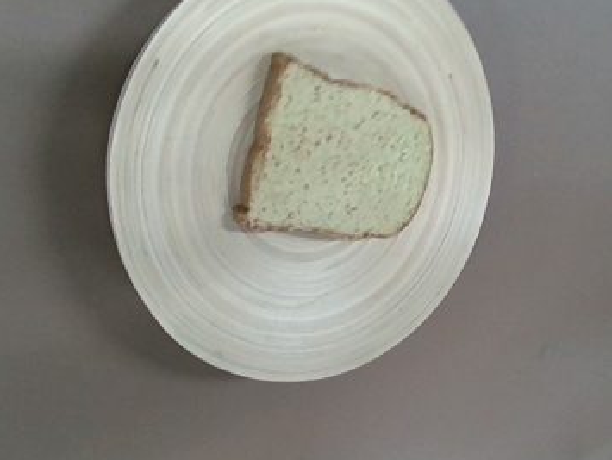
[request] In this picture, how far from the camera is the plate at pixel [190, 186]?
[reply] The camera is separated from the plate at pixel [190, 186] by 43.9 cm.
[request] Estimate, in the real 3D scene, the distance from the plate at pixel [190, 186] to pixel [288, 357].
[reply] The distance from the plate at pixel [190, 186] to pixel [288, 357] is 14.6 cm.
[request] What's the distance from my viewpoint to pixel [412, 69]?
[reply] The distance from the camera to pixel [412, 69] is 49.7 cm.
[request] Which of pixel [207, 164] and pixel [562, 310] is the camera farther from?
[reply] Comparing pixel [207, 164] with pixel [562, 310], the object at greater depth is pixel [562, 310].
